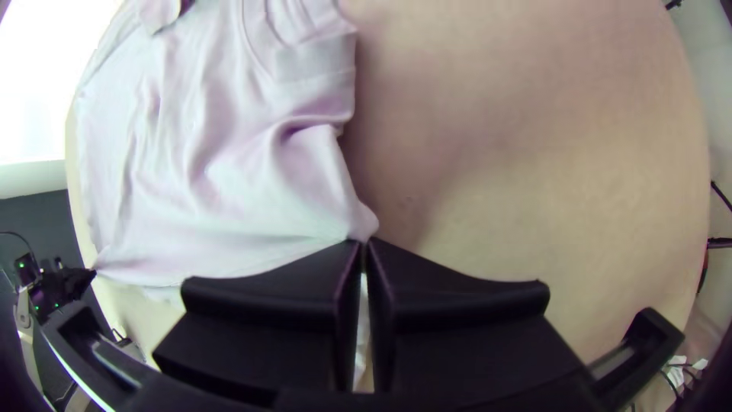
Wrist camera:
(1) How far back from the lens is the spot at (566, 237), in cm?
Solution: The camera is 11.5 cm from the spot at (566, 237).
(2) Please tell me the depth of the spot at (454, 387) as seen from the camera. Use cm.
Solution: Estimated at 2.6 cm.
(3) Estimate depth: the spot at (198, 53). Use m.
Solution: 0.158 m from the camera.
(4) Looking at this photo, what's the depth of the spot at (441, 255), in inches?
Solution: 5.3 in, roughly.
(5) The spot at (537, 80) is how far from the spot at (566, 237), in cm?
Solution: Best guess: 9.1 cm.
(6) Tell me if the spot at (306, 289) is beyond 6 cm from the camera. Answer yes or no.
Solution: no
